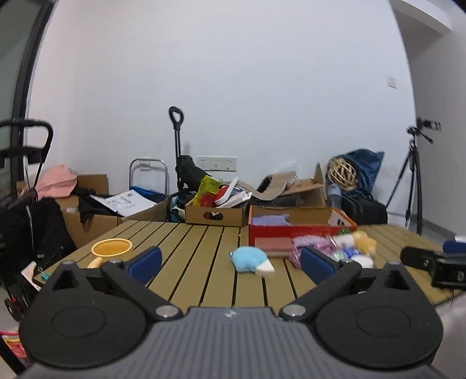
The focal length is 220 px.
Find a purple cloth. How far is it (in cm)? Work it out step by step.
Location: (279, 219)
Edges: (251, 221), (286, 219)
Span in pixels = √((286 − 251)² + (221 − 219)²) = 35 px
Real span ≈ 12.8 cm
Depth = focal length × real span / span in pixels = 220 × 12.8 / 35 = 80.5 cm
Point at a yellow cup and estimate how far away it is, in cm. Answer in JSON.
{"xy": [112, 247], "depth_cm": 43.5}
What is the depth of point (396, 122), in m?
1.196
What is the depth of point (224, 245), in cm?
62.7
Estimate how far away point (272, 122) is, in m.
1.308
